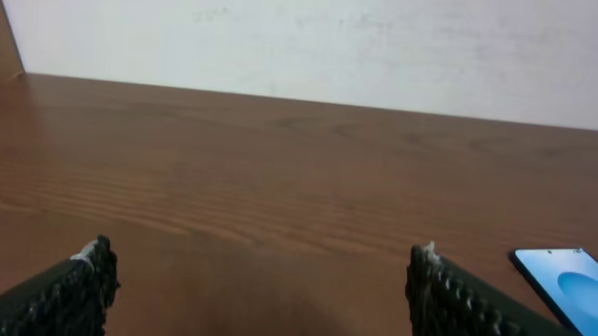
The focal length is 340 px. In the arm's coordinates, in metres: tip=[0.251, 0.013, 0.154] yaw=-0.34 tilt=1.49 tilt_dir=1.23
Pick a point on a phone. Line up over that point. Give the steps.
Phone: at (559, 271)
Where the gripper would land: below the image
Offset right in the image ≈ 0.272 m
Offset up in the image ≈ 0.139 m
Image right, in the arm's axes = (cos(yaw), sin(yaw)) = (cos(-0.34), sin(-0.34)) = (0.943, -0.333)
Image up, in the arm's axes = (-sin(yaw), cos(yaw)) = (0.333, 0.943)
Move = offset right · image right + offset up · image up = 0.272 · (0.943, -0.333) + 0.139 · (0.333, 0.943) = (0.303, 0.041) m
Target = tip + move = (0.251, 0.013) + (0.303, 0.041) = (0.554, 0.054) m
Length of the move = √(0.303² + 0.041²) = 0.306 m
Already lined up (within 0.02 m)? 0.306 ≥ 0.02, so no
